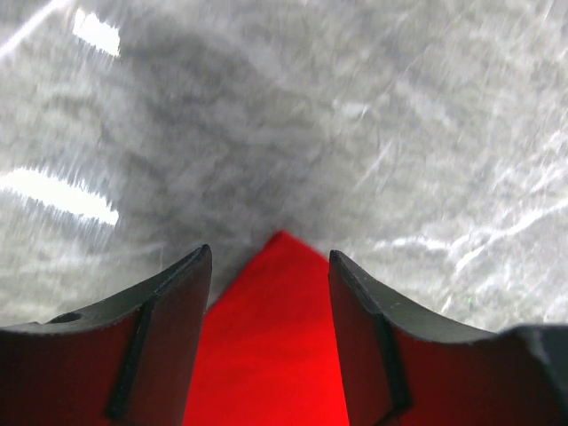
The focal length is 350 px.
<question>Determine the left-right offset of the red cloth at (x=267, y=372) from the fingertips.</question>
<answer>left 0.1 inches</answer>
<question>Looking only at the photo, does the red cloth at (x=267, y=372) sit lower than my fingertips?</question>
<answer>yes</answer>
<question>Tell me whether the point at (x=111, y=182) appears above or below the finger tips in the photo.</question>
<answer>above</answer>
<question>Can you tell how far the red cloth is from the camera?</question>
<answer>7.7 inches</answer>
